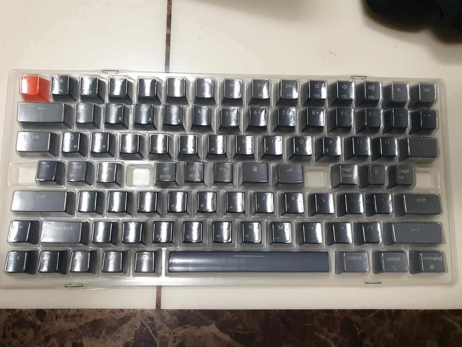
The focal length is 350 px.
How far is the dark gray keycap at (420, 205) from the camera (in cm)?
26.3
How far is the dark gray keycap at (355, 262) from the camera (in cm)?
25.1
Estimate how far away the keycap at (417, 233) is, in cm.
25.9
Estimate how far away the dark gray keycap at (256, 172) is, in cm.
25.6
